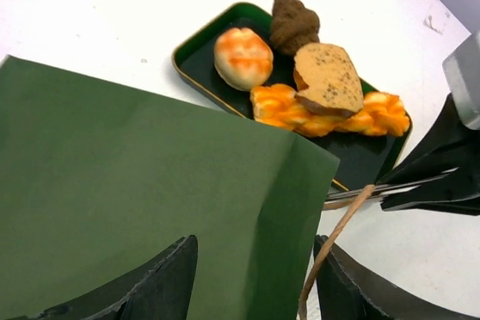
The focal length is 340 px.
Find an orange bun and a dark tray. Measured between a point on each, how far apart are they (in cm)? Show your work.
Orange bun: pixel (243, 56), depth ~ 41.0 cm
Dark tray: pixel (367, 158), depth ~ 45.7 cm
Difference across the image ~ 20.5 cm
Depth difference = 45.7 - 41.0 = 4.7 cm
Straight-line distance = sqrt(difference across the image**2 + depth difference**2) = sqrt(20.5**2 + 4.7**2) = 21.0 cm
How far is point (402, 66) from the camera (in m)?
0.570
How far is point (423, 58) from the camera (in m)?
0.599
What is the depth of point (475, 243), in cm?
45.5
